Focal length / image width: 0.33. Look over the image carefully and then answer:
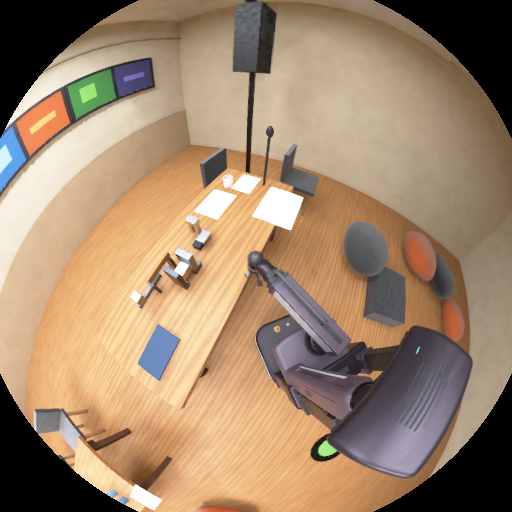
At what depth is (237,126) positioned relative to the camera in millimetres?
2758

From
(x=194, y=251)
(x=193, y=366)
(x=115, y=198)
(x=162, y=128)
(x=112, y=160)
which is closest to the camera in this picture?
(x=193, y=366)

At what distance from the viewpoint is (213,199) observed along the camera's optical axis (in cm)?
129.4

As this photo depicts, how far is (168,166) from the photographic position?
290.2 cm

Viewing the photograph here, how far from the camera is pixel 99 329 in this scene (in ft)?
4.156

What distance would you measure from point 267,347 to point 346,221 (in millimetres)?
2129

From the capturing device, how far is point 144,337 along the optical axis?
735 millimetres

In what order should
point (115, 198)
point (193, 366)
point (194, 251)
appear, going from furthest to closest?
point (115, 198), point (194, 251), point (193, 366)

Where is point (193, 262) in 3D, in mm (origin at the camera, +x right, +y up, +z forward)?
(-334, -35, 864)

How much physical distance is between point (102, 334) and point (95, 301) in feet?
4.286

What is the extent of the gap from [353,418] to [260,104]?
362.2cm

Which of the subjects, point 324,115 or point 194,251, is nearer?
point 194,251

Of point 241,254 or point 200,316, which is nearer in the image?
point 200,316

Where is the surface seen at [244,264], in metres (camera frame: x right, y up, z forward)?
(-0.069, -0.051, 1.015)

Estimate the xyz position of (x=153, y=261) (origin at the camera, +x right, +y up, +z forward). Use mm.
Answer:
(-678, -36, 982)

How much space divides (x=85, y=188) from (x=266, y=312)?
3.275 metres

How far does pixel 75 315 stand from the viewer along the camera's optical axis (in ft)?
4.134

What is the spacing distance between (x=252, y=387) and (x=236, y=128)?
163.55 inches

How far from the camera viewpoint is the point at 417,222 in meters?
2.515

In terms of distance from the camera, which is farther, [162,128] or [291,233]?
[162,128]

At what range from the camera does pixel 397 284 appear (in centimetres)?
156.7

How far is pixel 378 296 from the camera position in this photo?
1.485 meters

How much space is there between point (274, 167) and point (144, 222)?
8.137 feet
